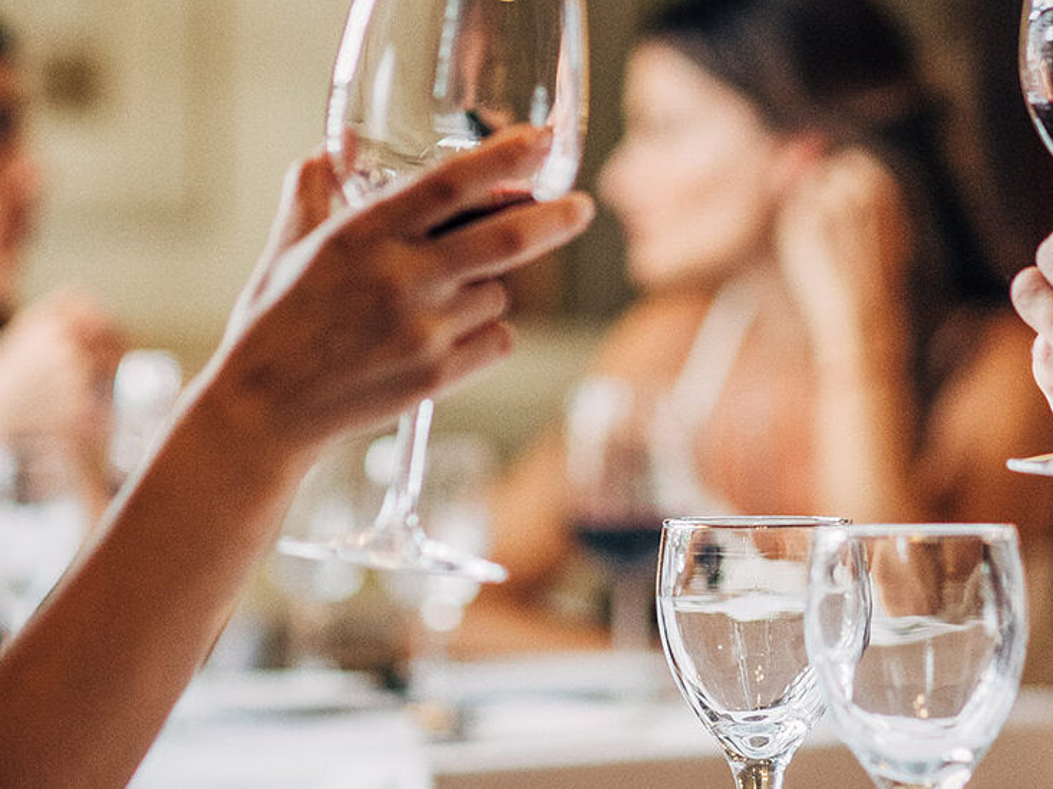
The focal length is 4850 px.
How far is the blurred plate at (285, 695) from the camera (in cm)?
294.1
